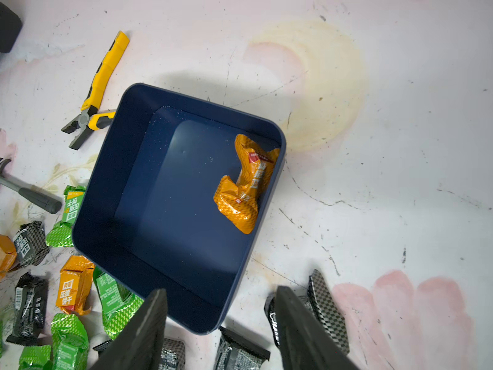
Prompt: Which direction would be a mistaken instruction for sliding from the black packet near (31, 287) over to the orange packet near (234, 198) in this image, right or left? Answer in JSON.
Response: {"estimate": "left"}

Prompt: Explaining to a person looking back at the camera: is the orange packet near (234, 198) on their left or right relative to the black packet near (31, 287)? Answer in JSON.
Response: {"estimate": "left"}

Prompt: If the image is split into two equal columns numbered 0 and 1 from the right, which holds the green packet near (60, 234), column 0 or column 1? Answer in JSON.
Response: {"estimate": "column 1"}

